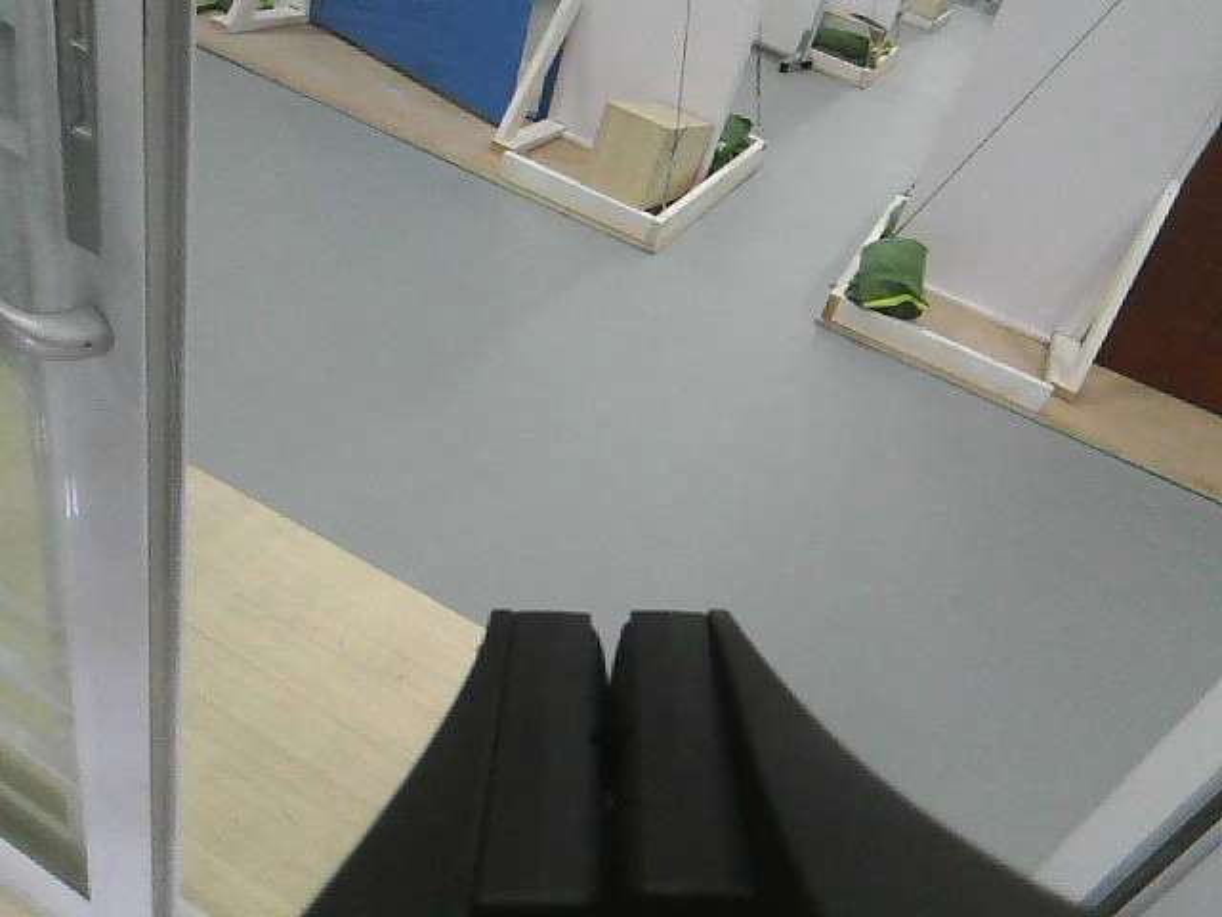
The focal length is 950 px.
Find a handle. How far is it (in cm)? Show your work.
Position in the image: (79, 333)
Edges: (55, 360), (57, 312)
Size in the image = sqrt((57 - 55)**2 + (360 - 312)**2) = 48 px
Actual size ~ 2.5 cm
Depth = focal length * actual size / size in the image = 950 * 2.5 / 48 = 49.5 cm
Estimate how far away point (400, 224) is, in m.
2.441
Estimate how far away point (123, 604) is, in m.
0.636
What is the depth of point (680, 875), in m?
0.075
